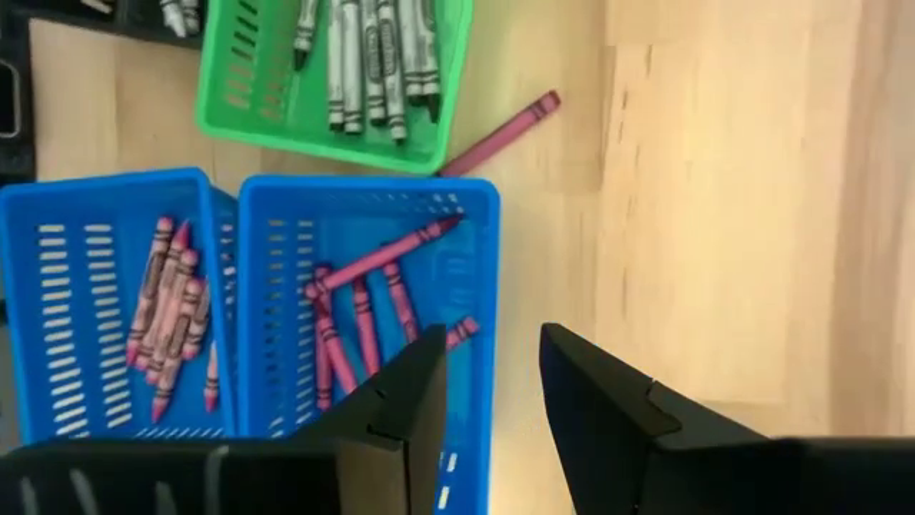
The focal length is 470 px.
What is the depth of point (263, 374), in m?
0.21
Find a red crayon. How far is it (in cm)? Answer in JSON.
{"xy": [465, 328], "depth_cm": 23.3}
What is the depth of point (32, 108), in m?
0.27
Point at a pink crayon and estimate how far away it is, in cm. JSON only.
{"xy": [360, 291], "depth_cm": 24.5}
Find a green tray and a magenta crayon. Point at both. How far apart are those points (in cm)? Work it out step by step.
Green tray: pixel (262, 100), depth ≈ 23.3 cm
Magenta crayon: pixel (433, 231), depth ≈ 22.9 cm
Gap in the image plane ≈ 10.9 cm
Depth gap = 23.3 - 22.9 = 0.4 cm
Distance = sqrt(gap in the image plane^2 + depth gap^2) = sqrt(10.9^2 + 0.4^2) = 10.9 cm
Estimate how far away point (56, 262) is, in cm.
23.9
